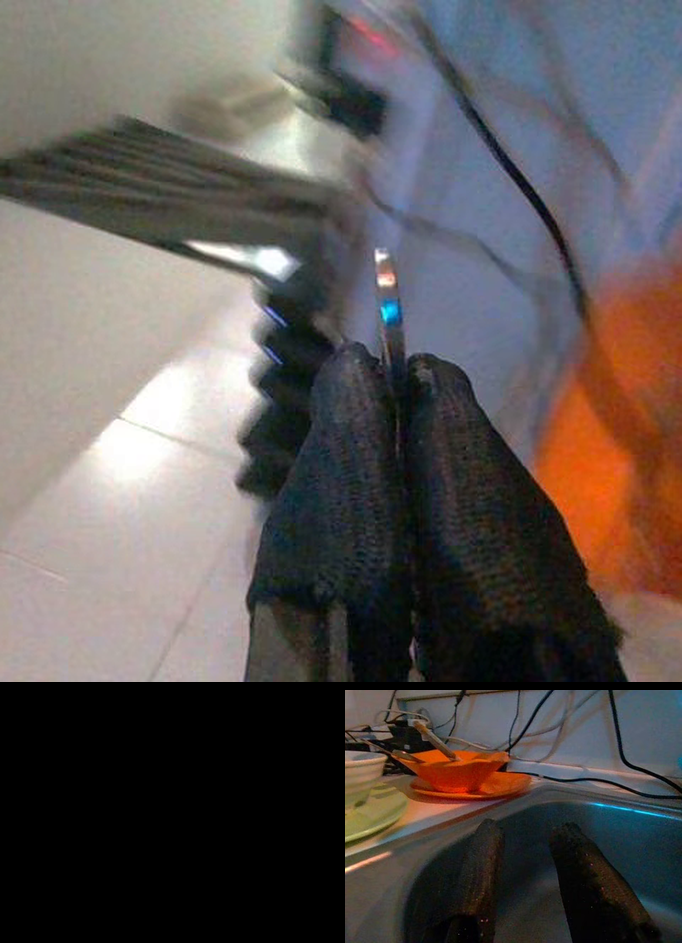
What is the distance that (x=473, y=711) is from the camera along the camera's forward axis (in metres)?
0.566

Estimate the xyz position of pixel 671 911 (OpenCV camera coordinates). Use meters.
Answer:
(0.248, 0.150, 0.332)

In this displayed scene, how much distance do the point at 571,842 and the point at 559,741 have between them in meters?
0.429

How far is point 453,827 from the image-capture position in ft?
0.801

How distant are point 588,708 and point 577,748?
0.078 m

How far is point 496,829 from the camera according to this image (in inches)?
3.52

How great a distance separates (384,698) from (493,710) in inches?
17.89

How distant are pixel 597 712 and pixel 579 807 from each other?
0.191 meters

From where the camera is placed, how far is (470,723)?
58.7 cm

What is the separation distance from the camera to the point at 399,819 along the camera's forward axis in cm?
25.4

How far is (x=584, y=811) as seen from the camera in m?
0.367

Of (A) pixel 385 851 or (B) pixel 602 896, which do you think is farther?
(A) pixel 385 851

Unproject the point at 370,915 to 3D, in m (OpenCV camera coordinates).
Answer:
(-0.084, 0.059, 0.124)

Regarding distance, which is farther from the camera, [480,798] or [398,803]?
[480,798]

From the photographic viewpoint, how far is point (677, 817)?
1.002 feet

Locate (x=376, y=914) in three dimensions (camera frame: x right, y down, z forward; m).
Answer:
(-0.081, 0.058, 0.125)

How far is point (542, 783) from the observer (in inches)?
17.84

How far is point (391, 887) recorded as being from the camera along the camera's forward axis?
147 millimetres

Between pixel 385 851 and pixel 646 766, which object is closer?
pixel 385 851

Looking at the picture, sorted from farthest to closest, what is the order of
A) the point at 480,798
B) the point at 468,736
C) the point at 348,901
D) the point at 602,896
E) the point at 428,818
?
the point at 468,736 → the point at 480,798 → the point at 428,818 → the point at 348,901 → the point at 602,896

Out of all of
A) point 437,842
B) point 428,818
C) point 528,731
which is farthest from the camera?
point 528,731

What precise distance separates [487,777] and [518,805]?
7.5 centimetres

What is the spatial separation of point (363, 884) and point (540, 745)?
440 millimetres
